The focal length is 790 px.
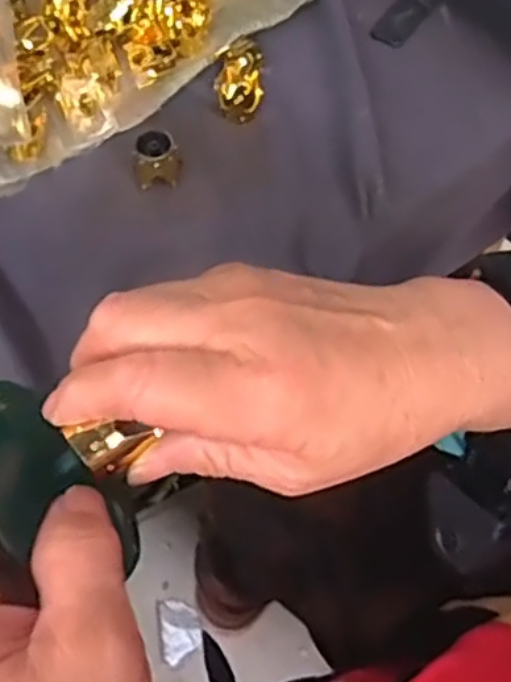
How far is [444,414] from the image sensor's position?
265 millimetres

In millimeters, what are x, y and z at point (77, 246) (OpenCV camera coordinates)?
(-96, -52, 424)

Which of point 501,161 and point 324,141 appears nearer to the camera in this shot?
point 324,141

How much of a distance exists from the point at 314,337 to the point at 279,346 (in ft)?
0.048

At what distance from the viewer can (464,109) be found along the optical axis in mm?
480

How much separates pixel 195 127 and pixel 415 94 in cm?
13.9

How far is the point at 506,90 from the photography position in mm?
486

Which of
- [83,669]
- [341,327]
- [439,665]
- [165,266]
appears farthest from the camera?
[165,266]

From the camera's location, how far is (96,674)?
0.207 m

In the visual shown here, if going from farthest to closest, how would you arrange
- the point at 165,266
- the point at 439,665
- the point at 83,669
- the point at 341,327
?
the point at 165,266 → the point at 439,665 → the point at 341,327 → the point at 83,669

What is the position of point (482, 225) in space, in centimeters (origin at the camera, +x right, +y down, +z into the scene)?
(15.0, -7.7, 51.4)

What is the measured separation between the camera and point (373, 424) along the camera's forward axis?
0.249 m

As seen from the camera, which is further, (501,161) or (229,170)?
(501,161)

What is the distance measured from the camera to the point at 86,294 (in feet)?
1.356

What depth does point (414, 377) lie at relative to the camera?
0.844ft

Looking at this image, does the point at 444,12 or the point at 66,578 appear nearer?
the point at 66,578

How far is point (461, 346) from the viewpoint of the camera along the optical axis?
0.882 feet

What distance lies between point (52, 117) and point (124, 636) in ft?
1.045

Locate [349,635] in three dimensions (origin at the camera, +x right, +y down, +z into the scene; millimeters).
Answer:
(52, 157, 468)

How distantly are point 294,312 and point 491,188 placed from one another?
307mm

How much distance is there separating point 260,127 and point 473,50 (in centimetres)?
15.9

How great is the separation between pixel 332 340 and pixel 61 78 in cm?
29.2

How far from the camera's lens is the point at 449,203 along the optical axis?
47.7 centimetres
